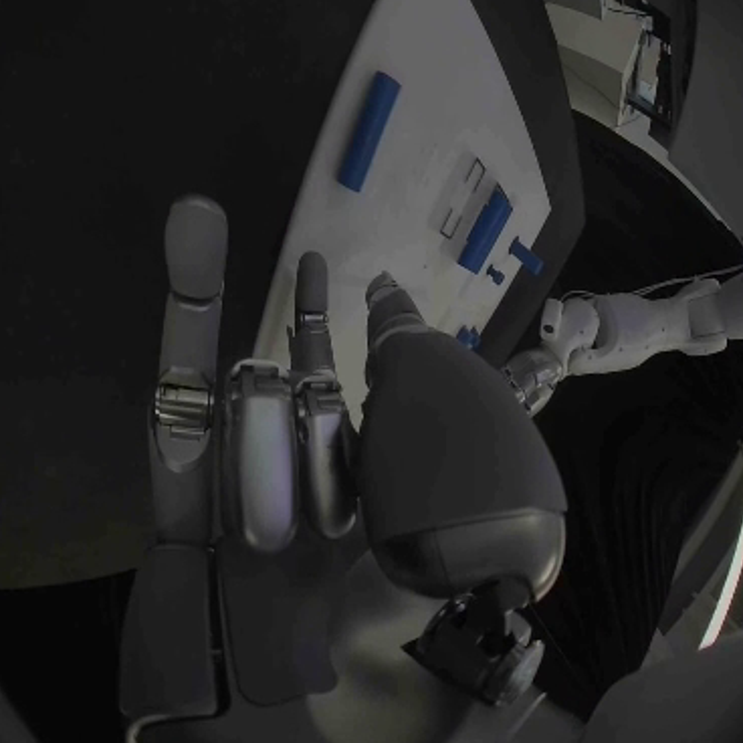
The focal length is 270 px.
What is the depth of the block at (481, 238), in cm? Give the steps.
Physical size ≈ 6.1 cm
Edges: (465, 268), (504, 197)
Size in the image = √((504 − 465)² + (268 − 197)²) = 81 px
Distance = focal length × physical size / size in the image = 270 × 6.1 / 81 = 20.3 cm
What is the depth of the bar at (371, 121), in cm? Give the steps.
Physical size ≈ 5.0 cm
Edges: (346, 186), (389, 77)
Size in the image = √((389 − 346)² + (186 − 77)²) = 117 px
Distance = focal length × physical size / size in the image = 270 × 5.0 / 117 = 11.5 cm
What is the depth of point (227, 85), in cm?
8.8
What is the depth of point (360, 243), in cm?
17.8
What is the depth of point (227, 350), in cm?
17.0
